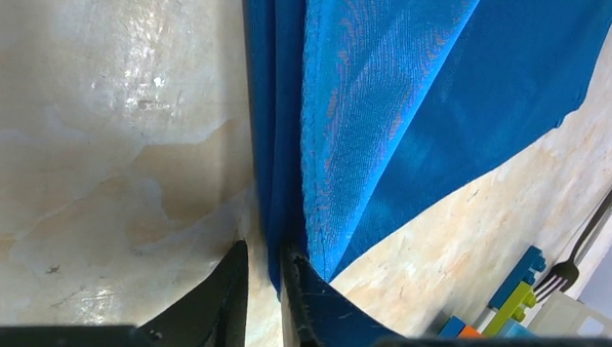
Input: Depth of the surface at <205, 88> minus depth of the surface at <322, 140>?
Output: -3.1 cm.
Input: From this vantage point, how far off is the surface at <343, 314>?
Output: 8.6 cm.
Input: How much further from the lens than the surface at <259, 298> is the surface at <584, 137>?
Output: 19.3 cm.
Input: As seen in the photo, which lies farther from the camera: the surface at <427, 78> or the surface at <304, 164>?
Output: The surface at <427, 78>.
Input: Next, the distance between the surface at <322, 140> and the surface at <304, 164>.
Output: 1.0 cm.
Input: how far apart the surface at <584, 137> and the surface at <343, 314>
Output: 34.9 cm.
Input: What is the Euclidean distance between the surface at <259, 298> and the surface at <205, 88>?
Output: 8.9 cm.
